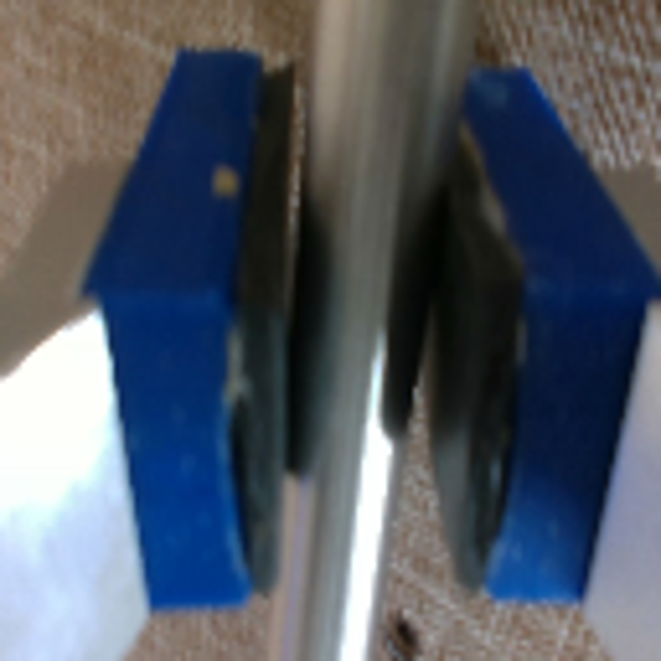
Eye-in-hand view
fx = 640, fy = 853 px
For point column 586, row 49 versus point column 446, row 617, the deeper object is point column 446, row 617.
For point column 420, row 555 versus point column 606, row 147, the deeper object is point column 420, row 555.
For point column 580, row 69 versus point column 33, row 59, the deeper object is point column 33, row 59.
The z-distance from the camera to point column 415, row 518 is 8.1in.
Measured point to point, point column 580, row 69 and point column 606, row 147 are 0.6in apart.
